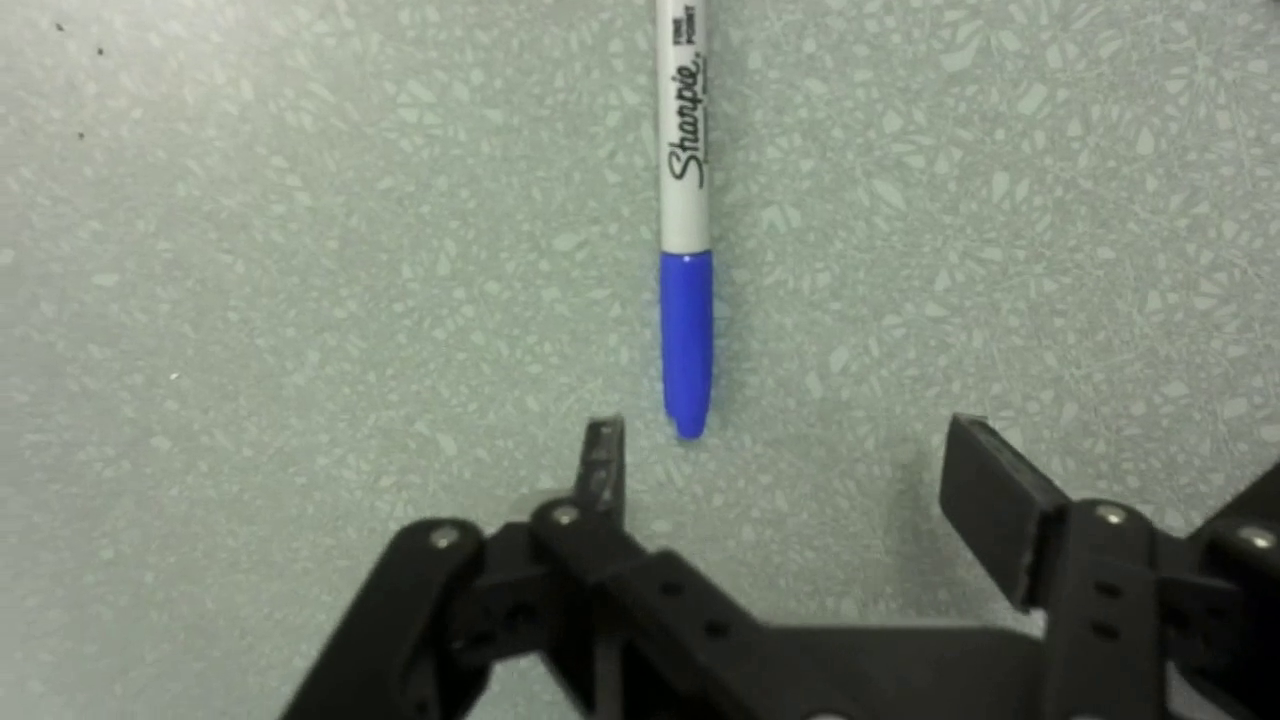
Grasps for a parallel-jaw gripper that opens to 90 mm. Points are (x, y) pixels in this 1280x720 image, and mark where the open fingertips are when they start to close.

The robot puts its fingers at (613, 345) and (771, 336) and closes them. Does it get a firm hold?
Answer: Yes

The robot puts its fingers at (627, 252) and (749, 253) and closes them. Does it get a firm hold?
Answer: Yes

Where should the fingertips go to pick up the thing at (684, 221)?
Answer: [[621, 261], [757, 261]]

